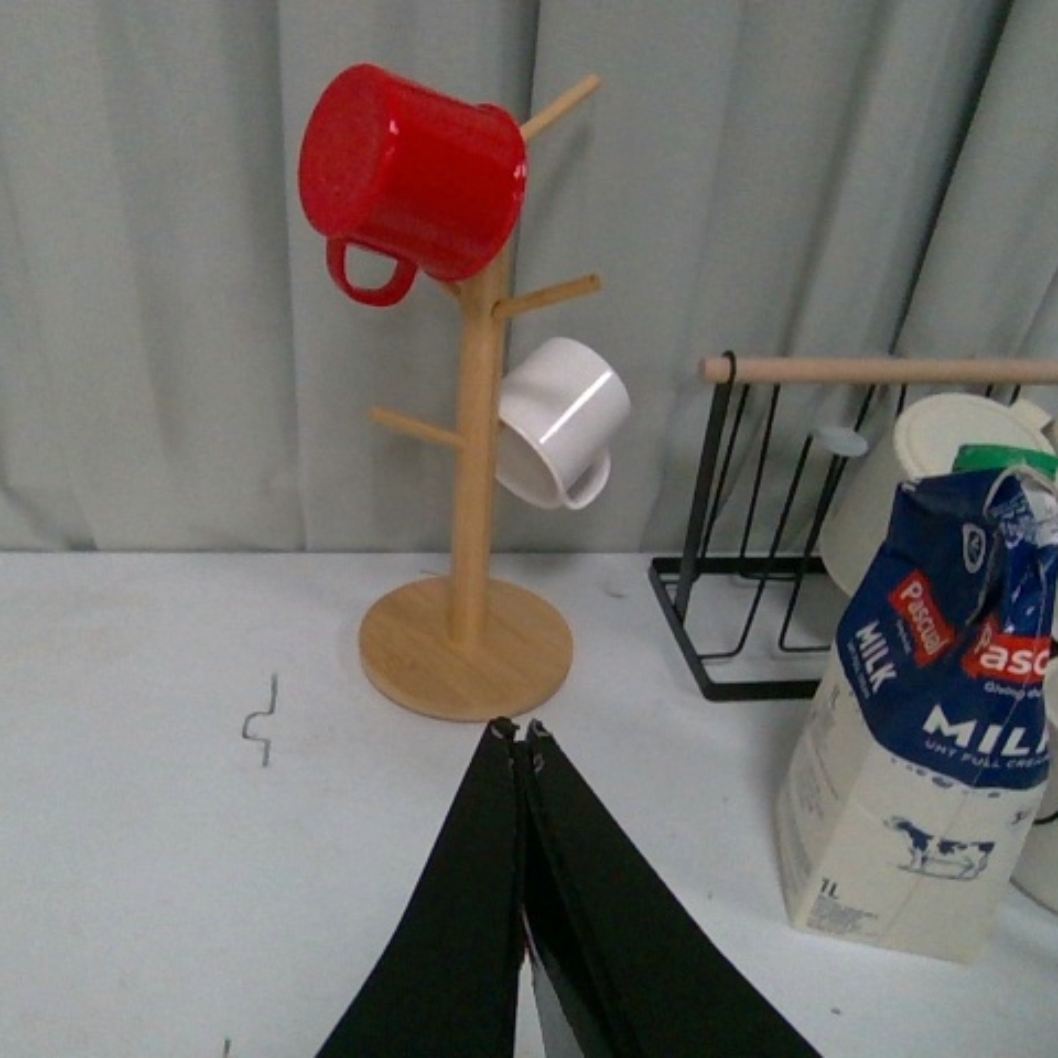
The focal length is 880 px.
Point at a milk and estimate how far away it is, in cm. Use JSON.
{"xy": [924, 728], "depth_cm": 29.4}
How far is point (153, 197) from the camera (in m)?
0.46
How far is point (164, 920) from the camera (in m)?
0.37
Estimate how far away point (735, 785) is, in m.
0.44
